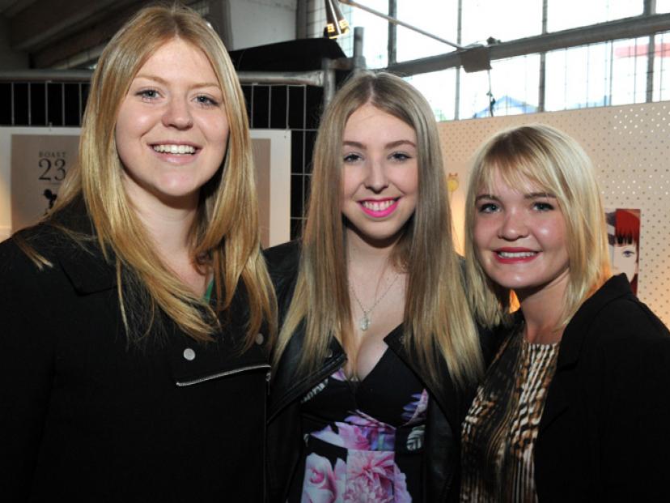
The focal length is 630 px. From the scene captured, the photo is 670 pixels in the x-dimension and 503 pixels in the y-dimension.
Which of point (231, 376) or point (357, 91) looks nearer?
point (231, 376)

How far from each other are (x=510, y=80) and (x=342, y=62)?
6.14m

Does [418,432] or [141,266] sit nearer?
[141,266]

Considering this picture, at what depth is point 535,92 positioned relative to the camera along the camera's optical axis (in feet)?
29.4

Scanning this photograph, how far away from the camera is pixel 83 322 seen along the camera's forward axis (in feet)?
4.10

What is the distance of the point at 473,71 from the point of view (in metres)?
3.85

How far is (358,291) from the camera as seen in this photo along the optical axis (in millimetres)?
2166

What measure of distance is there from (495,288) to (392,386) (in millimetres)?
478

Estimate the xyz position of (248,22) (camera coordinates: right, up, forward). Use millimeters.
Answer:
(-1514, 4022, 11086)

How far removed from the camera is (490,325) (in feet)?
6.74

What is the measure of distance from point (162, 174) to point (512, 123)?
7.93ft

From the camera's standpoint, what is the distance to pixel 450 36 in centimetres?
1009

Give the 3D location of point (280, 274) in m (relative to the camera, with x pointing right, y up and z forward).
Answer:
(-0.18, -0.08, 2.11)

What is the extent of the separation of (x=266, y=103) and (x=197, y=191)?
7.00ft

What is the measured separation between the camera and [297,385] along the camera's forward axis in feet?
6.25

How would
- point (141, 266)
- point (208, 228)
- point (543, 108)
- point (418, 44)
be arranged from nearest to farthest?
point (141, 266) < point (208, 228) < point (543, 108) < point (418, 44)

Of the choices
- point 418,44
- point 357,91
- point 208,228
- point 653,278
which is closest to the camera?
point 208,228

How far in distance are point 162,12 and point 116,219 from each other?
0.49m

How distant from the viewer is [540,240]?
168 centimetres

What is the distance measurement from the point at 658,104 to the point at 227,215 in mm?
2061

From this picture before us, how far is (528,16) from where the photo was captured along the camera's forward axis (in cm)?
918

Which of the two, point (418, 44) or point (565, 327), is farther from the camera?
point (418, 44)

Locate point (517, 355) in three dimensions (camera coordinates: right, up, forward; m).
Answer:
(0.51, -0.29, 1.78)
